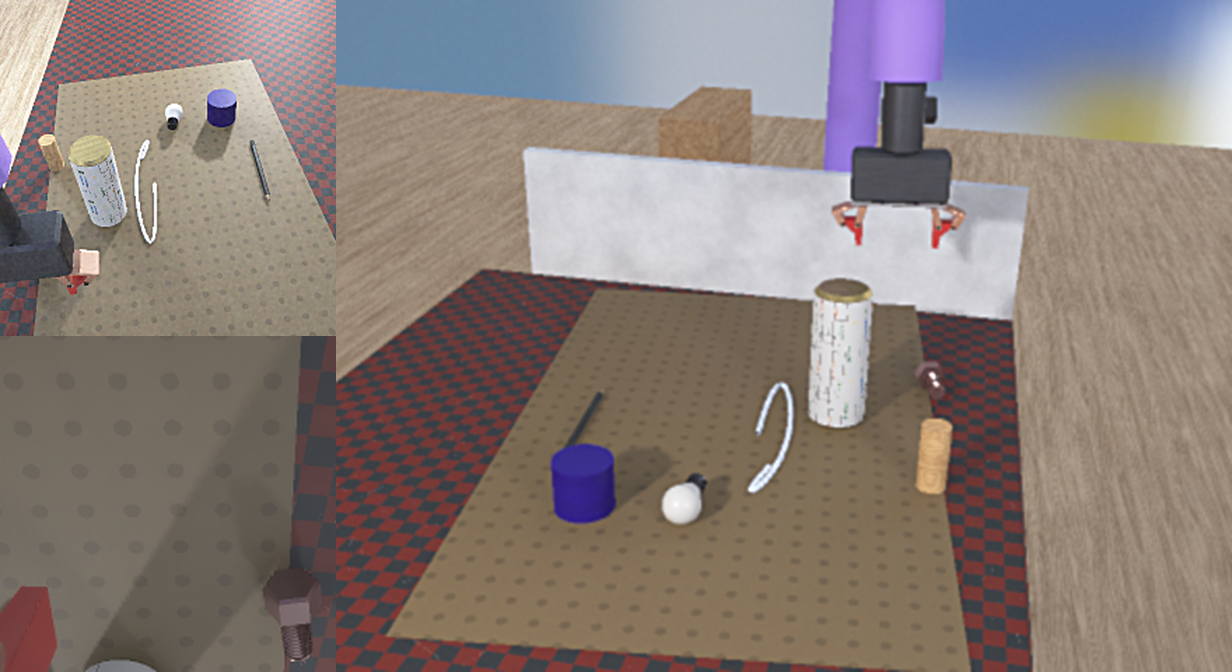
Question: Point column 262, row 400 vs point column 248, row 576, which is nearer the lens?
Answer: Point column 262, row 400

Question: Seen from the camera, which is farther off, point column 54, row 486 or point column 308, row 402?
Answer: Point column 54, row 486

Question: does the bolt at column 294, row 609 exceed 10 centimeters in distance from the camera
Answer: Yes

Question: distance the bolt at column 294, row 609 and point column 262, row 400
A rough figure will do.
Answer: Approximately 10 centimeters

